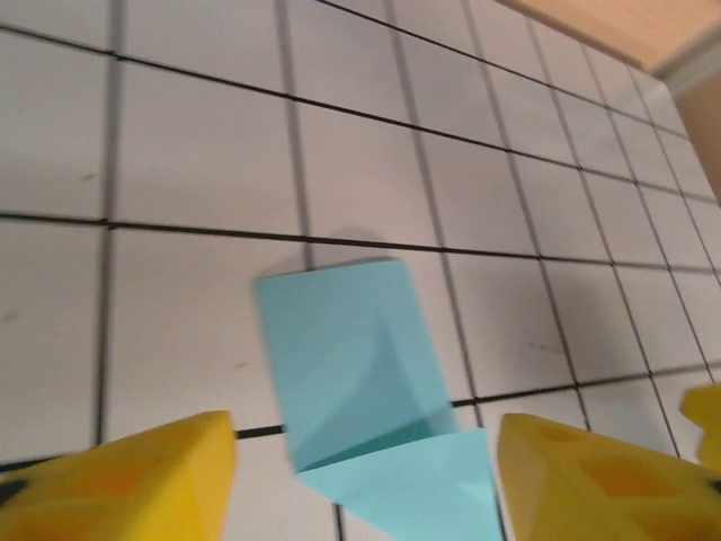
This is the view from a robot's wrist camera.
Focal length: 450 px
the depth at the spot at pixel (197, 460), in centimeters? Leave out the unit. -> 7.5
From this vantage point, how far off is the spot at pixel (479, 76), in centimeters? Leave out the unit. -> 40.5
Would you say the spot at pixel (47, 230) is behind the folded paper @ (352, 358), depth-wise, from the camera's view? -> no
